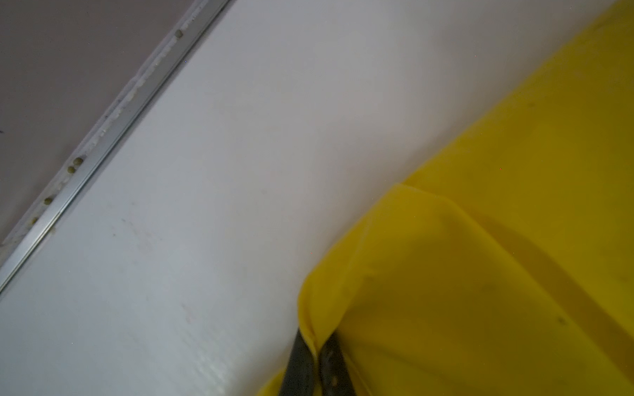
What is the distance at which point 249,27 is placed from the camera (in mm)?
113

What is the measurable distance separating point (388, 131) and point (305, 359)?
0.290 feet

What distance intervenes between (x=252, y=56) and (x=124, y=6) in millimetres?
91

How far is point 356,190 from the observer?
10.6 centimetres

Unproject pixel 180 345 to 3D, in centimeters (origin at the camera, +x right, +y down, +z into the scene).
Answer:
(-6.2, 6.3, 10.8)

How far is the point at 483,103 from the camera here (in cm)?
10.3

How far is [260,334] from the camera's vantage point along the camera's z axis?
10.7 centimetres

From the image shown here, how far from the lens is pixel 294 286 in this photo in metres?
0.11

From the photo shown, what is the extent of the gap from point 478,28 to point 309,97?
0.08 metres

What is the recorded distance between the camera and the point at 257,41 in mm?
112

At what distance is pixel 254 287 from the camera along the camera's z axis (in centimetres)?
10.8

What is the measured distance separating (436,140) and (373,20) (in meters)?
0.06

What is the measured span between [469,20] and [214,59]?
0.385 feet

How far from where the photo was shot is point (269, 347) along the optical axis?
106mm

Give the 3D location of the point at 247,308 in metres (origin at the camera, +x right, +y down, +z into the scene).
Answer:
(-0.031, 0.047, 0.107)

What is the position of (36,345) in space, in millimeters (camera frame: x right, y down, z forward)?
(-133, 65, 111)

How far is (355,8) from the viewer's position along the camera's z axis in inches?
4.32

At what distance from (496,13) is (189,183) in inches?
6.12
